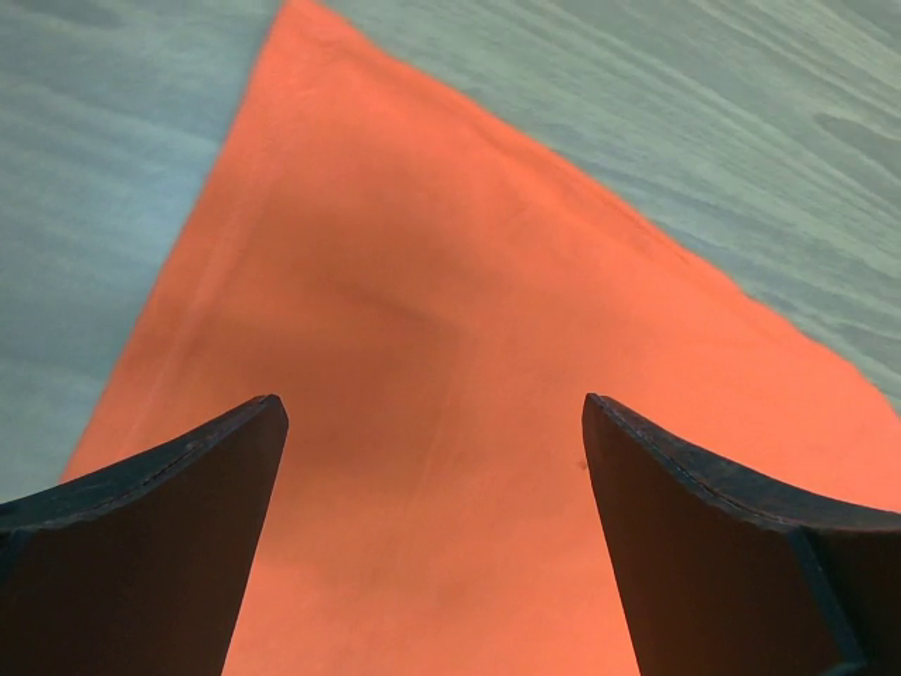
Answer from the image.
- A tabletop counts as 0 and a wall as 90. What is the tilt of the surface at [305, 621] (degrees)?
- Around 0 deg.
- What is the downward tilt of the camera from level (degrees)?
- Around 74 deg.
